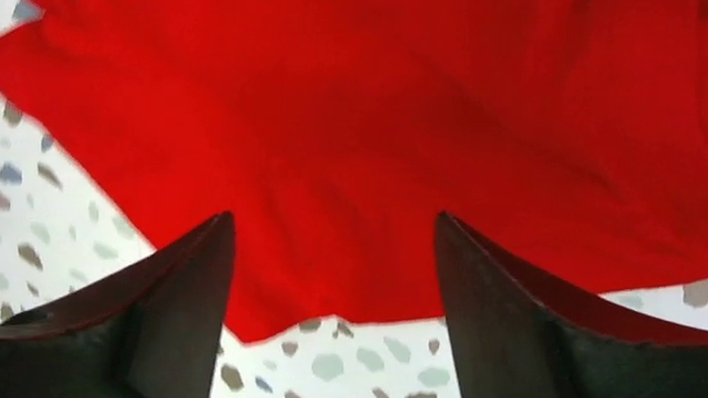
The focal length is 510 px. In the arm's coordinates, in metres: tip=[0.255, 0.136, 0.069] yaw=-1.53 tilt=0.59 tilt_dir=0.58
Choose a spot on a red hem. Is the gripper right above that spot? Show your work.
Red hem: at (341, 298)
Where the gripper would land: (383, 158)
Offset right in the image ≈ -0.019 m
Offset up in the image ≈ -0.073 m
Image right, in the arm's axes = (cos(yaw), sin(yaw)) = (cos(-1.53), sin(-1.53)) = (0.041, -0.999)
Image up, in the arm's axes = (-sin(yaw), cos(yaw)) = (0.999, 0.041)
Move = offset right × image right + offset up × image up = -0.019 × (0.041, -0.999) + (-0.073) × (0.999, 0.041) = (-0.074, 0.016) m
New position = tip + move = (0.255, 0.136) + (-0.074, 0.016) = (0.181, 0.152) m
Distance to move = √((-0.074)² + 0.016²) = 0.076 m
Lined up (within 0.02 m)? 0.076 ≥ 0.02, so no
